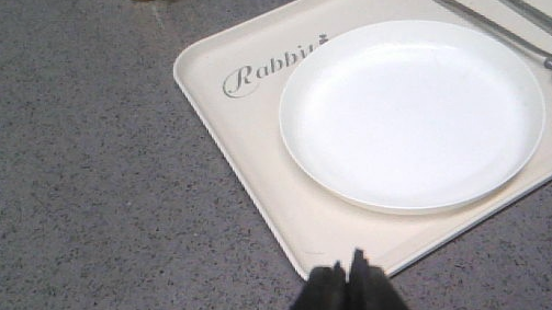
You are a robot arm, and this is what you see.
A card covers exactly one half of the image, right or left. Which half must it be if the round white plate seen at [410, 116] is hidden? Right
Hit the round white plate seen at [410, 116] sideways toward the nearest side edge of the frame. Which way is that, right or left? Right
